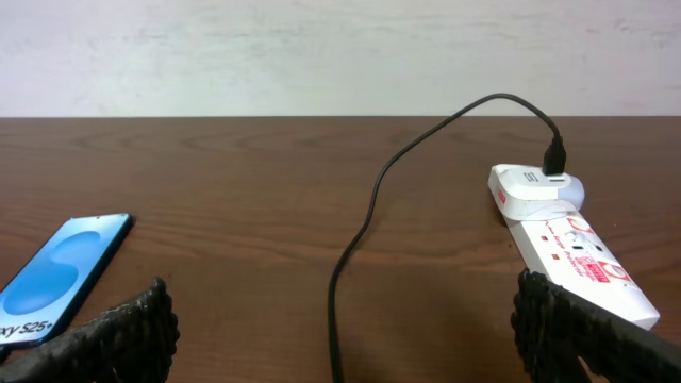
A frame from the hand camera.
### The phone at pixel (44, 296) right of the gripper? Yes or no?
no

### Estimate the distance from the camera to the phone at pixel (44, 296).
approximately 0.292m

